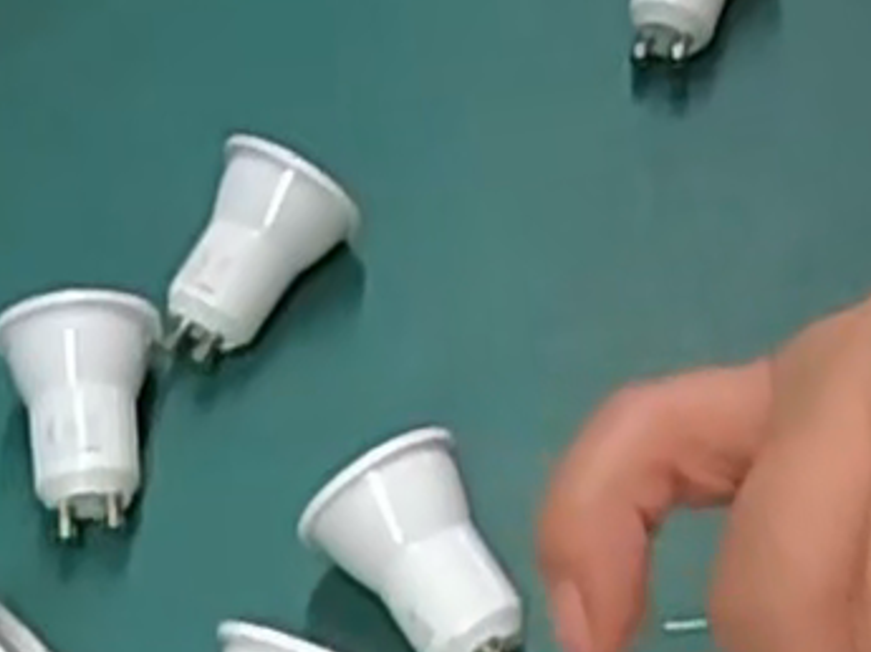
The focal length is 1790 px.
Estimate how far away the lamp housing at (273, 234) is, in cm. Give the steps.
Endpoints: (285, 146), (199, 362)
Physical size ≈ 5.0 cm
Size in pixels = √((285 - 199)² + (362 - 146)²) = 232 px
Depth = focal length × physical size / size in pixels = 1790 × 5.0 / 232 = 38.6 cm
